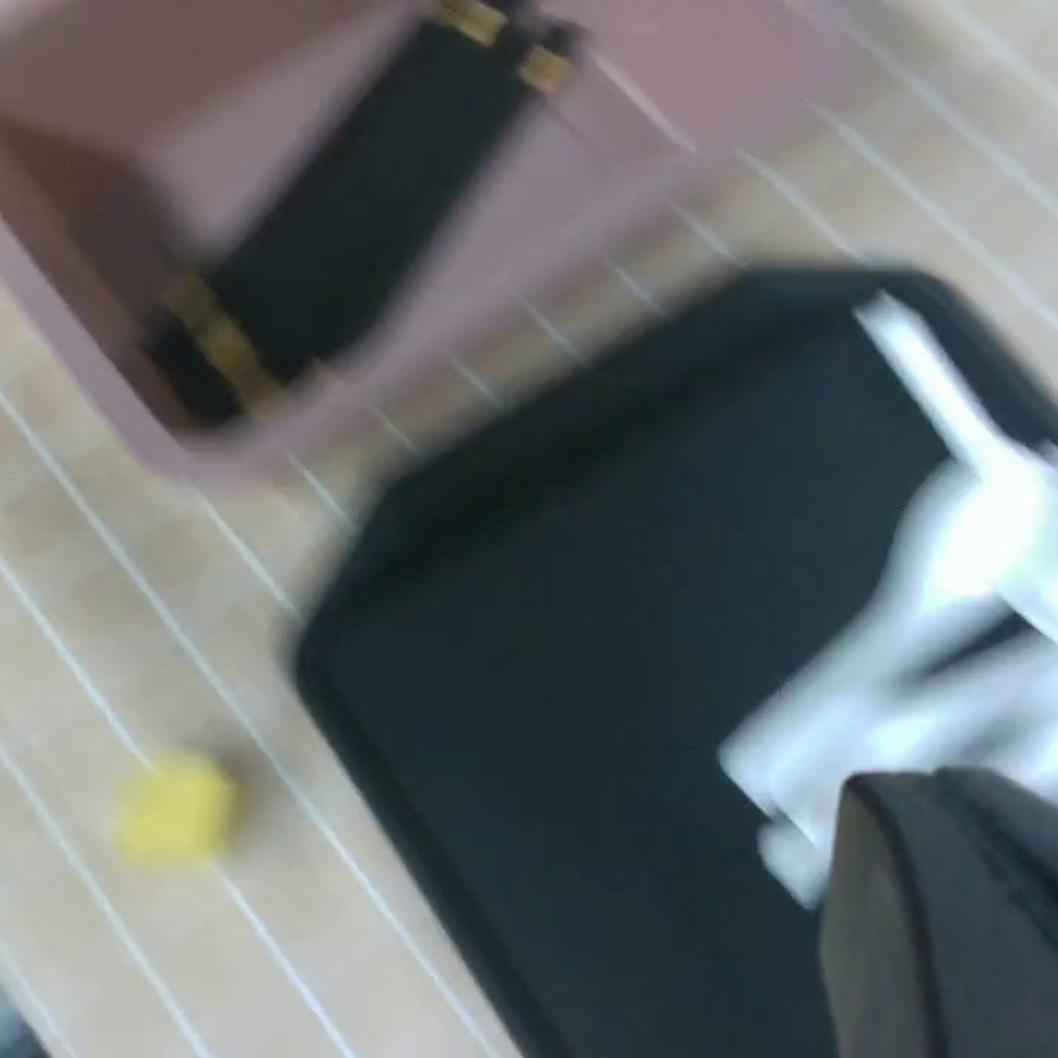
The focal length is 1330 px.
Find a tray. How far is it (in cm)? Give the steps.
Position in the image: (604, 644)
Edge pixels: (442, 924), (1038, 384)
Apparent size = sqrt((1038 - 442)**2 + (924 - 384)**2) = 804 px
True size ~ 30.5 cm
Depth = focal length * true size / apparent size = 1330 * 30.5 / 804 = 50.5 cm
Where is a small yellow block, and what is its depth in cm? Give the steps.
Position in the image: (175, 810)
Edge pixels: (165, 868), (187, 751)
Apparent size = sqrt((187 - 165)**2 + (868 - 751)**2) = 119 px
True size ~ 4.1 cm
Depth = focal length * true size / apparent size = 1330 * 4.1 / 119 = 45.8 cm
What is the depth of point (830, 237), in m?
0.55
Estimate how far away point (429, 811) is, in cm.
48.2
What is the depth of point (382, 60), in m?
0.59
